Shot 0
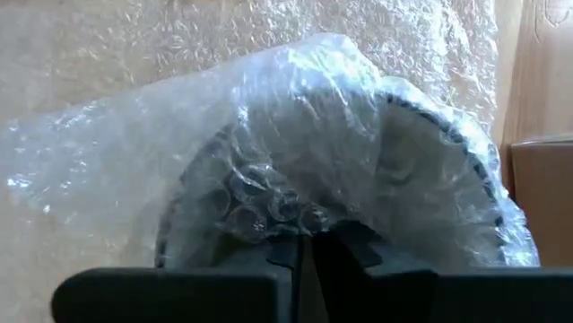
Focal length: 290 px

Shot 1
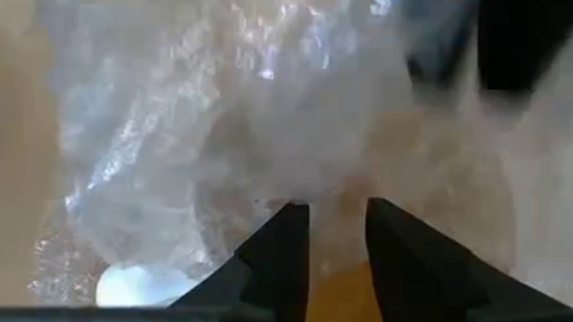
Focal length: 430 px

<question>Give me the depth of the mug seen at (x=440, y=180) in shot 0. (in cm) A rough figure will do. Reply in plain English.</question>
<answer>Looking through the camera, the mug seen at (x=440, y=180) in shot 0 is about 8 cm away.</answer>
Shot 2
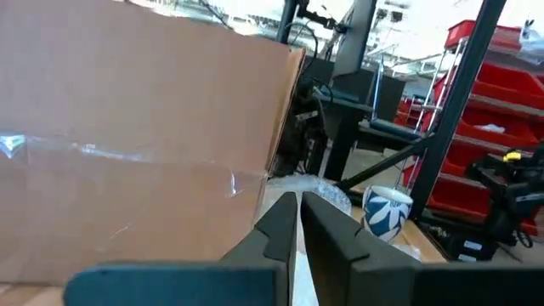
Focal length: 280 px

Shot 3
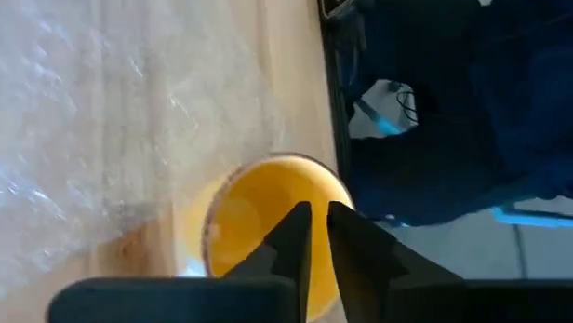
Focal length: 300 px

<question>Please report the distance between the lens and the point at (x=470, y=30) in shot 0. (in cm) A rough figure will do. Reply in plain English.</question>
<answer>The point at (x=470, y=30) in shot 0 appears at a camera distance of 16 cm.</answer>
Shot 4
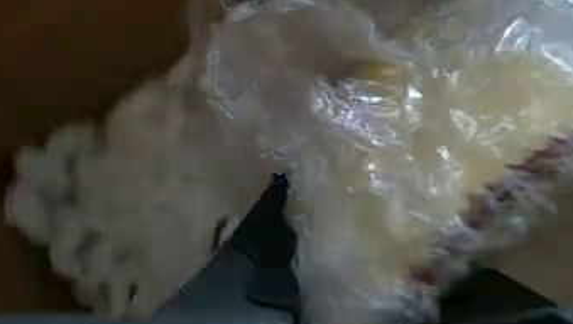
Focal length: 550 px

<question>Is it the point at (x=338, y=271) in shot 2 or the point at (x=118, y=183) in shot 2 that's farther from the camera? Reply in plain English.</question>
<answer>Depth comparison of the point at (x=338, y=271) in shot 2 and the point at (x=118, y=183) in shot 2: the farther is the point at (x=118, y=183) in shot 2.</answer>
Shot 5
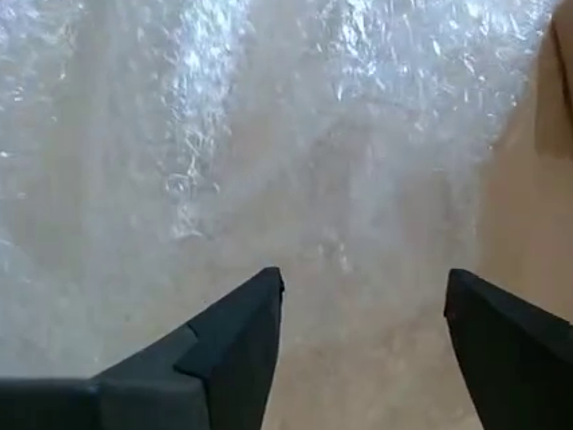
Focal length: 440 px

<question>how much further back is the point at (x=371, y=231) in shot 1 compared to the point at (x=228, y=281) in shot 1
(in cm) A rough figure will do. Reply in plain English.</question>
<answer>Relative to the point at (x=228, y=281) in shot 1, the point at (x=371, y=231) in shot 1 is further back by 3 cm.</answer>
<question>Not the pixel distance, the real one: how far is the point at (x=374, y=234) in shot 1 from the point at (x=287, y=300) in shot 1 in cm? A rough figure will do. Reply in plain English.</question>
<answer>The segment joining the point at (x=374, y=234) in shot 1 and the point at (x=287, y=300) in shot 1 has a length of 4 cm.</answer>
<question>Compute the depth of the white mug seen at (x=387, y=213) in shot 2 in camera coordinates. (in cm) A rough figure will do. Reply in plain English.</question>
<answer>The scene depth at the white mug seen at (x=387, y=213) in shot 2 is 55 cm.</answer>
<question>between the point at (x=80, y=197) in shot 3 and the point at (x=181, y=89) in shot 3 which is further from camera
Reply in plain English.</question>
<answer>Comparing the point at (x=181, y=89) in shot 3 and the point at (x=80, y=197) in shot 3, the more distant object is the point at (x=181, y=89) in shot 3.</answer>
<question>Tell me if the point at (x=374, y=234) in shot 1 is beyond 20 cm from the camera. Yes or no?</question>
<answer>no</answer>
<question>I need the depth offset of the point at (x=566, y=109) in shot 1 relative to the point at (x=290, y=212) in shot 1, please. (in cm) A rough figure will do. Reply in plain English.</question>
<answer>How much farther the point at (x=566, y=109) in shot 1 is than the point at (x=290, y=212) in shot 1 from the camera: 20 cm.</answer>
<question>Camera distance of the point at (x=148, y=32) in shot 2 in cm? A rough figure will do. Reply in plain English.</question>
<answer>The point at (x=148, y=32) in shot 2 lies at roughly 24 cm from the camera.</answer>
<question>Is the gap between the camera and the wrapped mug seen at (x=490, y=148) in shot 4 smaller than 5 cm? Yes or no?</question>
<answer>no</answer>
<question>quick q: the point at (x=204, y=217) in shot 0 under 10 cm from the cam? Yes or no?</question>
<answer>yes</answer>
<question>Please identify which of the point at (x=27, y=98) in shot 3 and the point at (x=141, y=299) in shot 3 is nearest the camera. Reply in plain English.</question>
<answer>Comparing the point at (x=27, y=98) in shot 3 and the point at (x=141, y=299) in shot 3, the smaller distance from the camera belongs to the point at (x=141, y=299) in shot 3.</answer>
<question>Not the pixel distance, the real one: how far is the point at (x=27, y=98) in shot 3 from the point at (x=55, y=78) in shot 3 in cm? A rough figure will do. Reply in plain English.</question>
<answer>The straight-line distance between the point at (x=27, y=98) in shot 3 and the point at (x=55, y=78) in shot 3 is 2 cm.</answer>
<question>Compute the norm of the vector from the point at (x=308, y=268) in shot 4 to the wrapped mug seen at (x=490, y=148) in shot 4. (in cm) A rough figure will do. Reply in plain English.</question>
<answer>A string stretched from the point at (x=308, y=268) in shot 4 to the wrapped mug seen at (x=490, y=148) in shot 4 would measure 3 cm.</answer>
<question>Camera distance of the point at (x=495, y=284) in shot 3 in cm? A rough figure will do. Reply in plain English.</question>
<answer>From the lens, the point at (x=495, y=284) in shot 3 is about 3 cm away.</answer>
